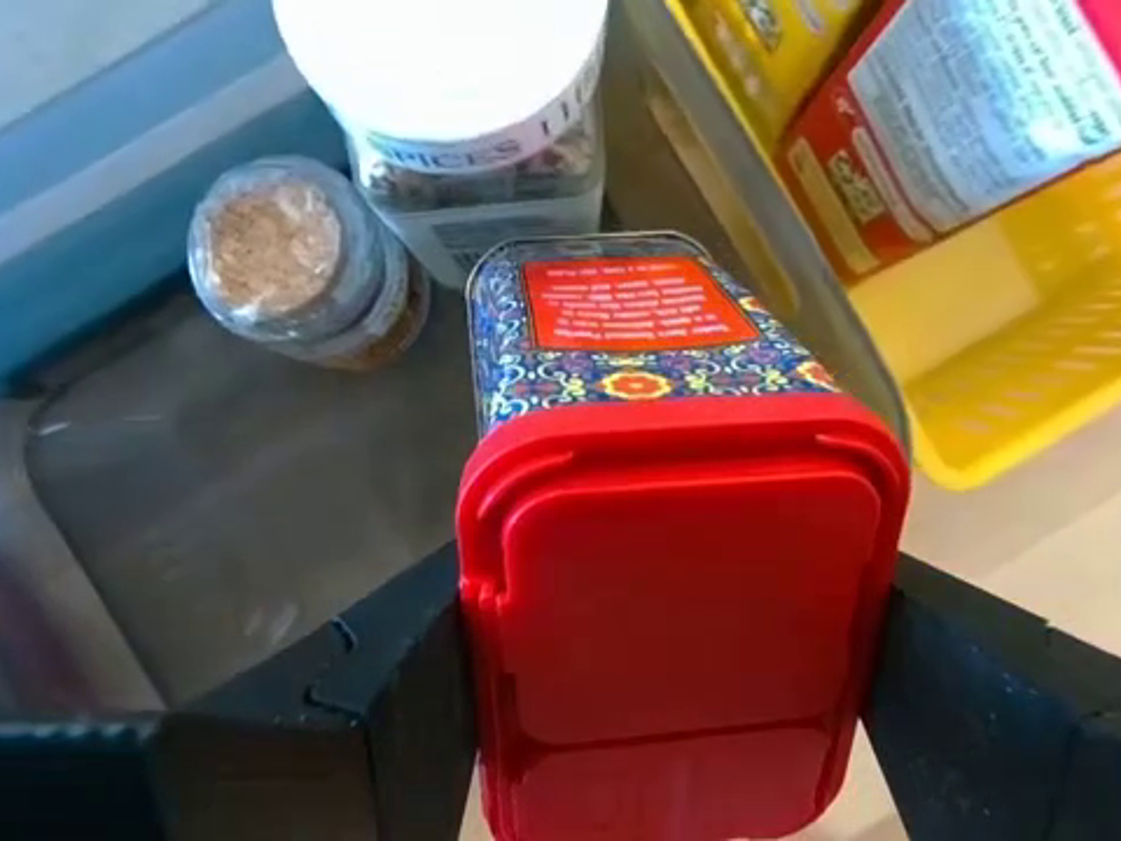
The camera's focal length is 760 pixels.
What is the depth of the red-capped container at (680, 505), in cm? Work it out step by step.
Physical size ≈ 4.6 cm
Edge pixels: (458, 537), (897, 537)
Apparent size = 897 - 458 = 439 px
Distance = focal length · physical size / apparent size = 760 · 4.6 / 439 = 8.0 cm
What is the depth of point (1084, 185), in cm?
20.3
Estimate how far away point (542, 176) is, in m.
0.115
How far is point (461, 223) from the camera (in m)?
0.126
